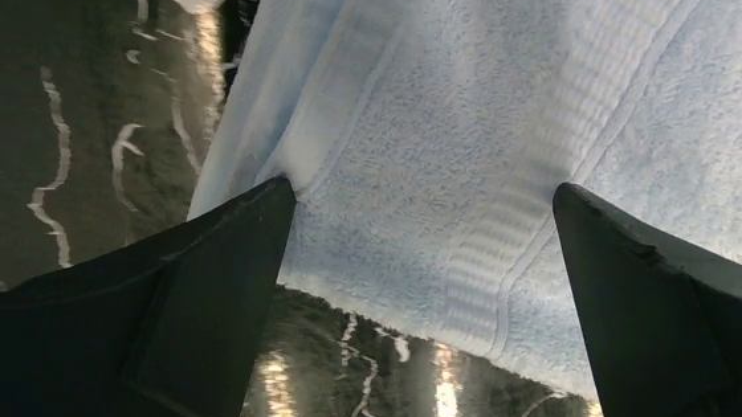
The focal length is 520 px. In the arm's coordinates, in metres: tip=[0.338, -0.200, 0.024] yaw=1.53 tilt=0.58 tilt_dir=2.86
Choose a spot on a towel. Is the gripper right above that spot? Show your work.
Towel: pixel (520, 1)
Spot straight below the gripper: (415, 188)
Error right in the picture ≈ 0.029 m
Error up in the picture ≈ 0.055 m
Picture right, in the arm's axes = (cos(yaw), sin(yaw)) = (cos(1.53), sin(1.53)) = (0.041, 0.999)
Picture up, in the arm's axes = (-sin(yaw), cos(yaw)) = (-0.999, 0.041)
Move = error right × picture right + error up × picture up = 0.029 × (0.041, 0.999) + 0.055 × (-0.999, 0.041) = (-0.054, 0.031) m
Goal = tip + move = (0.338, -0.200) + (-0.054, 0.031) = (0.284, -0.169) m
Length of the move = √((-0.054)² + 0.031²) = 0.062 m
Lined up (within 0.02 m)? 0.062 ≥ 0.02, so no
